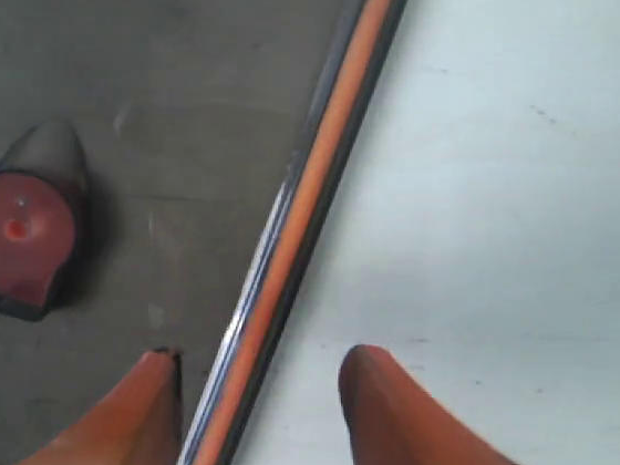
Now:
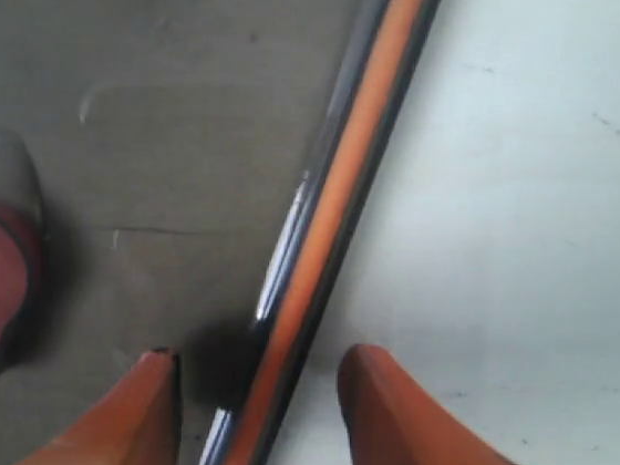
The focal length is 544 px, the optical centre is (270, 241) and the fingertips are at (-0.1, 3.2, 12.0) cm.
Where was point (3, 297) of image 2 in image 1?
[55, 248]
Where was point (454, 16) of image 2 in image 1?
[415, 26]
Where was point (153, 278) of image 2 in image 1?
[174, 237]
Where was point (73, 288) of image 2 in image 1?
[111, 243]
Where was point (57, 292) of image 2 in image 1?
[98, 247]
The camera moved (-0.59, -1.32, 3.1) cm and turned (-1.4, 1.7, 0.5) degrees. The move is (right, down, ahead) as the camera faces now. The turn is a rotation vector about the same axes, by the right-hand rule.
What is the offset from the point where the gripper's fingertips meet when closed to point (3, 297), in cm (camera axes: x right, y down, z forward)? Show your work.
Match in image 1: (55, 248)
Lens distortion: small
With the camera's turn undone = (55, 248) rotated by (1.4, -1.7, -0.5) degrees = (36, 237)
Parallax in y = 237 - 297 = -60 px
Pixels from centre = 237 - 241 = -4 px
Depth = (focal length × move down - pixels from centre × move ahead) / parallax = (544 × (-1.32) - (-4) × 3.1) / (-60) = (-718.08 - (-12.4)) / (-60) = -705.68 / (-60) = 11.8 cm
Right of the camera = (x - centre x) × depth / focal length = (3 - 270) × 11.8 / 544 = -5.8 cm
Down from the camera = (y - centre y) × depth / focal length = (297 - 241) × 11.8 / 544 = 1.2 cm
Offset = (right, down, depth) - fingertips = (-5.8, 1.2, 11.8) - (-0.1, 3.2, 12.0) = (-5.7, -2.0, -0.2) cm
Would the fingertips close on that exact spot? no
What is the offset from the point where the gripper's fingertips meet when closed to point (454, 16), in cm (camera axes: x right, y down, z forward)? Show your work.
Match in image 1: (415, 26)
Lens distortion: small
With the camera's turn undone = (415, 26) rotated by (1.4, -1.7, -0.5) degrees = (397, 11)
Parallax in x = 397 - 454 = -57 px
Pixels from centre = 397 - 270 = 127 px
Depth = (focal length × move right - pixels from centre × move ahead) / parallax = (544 × (-0.59) - 127 × 3.1) / (-57) = (-320.96 - 393.7) / (-57) = -714.66 / (-57) = 12.5 cm
Right of the camera = (x - centre x) × depth / focal length = (454 - 270) × 12.5 / 544 = 4.2 cm
Down from the camera = (y - centre y) × depth / focal length = (16 - 241) × 12.5 / 544 = -5.2 cm
Offset = (right, down, depth) - fingertips = (4.2, -5.2, 12.5) - (-0.1, 3.2, 12.0) = (4.3, -8.4, 0.5) cm
Would the fingertips close on that exact spot? no
